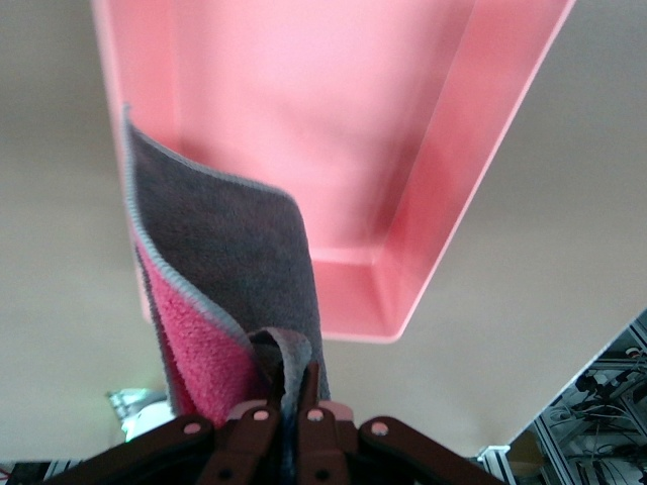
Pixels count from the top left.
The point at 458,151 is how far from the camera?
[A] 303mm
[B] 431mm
A
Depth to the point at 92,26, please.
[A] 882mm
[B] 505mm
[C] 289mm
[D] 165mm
C
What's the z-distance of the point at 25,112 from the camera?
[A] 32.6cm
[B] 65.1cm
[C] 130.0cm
A
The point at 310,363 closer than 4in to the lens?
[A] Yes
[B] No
B
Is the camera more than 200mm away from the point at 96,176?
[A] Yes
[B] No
A
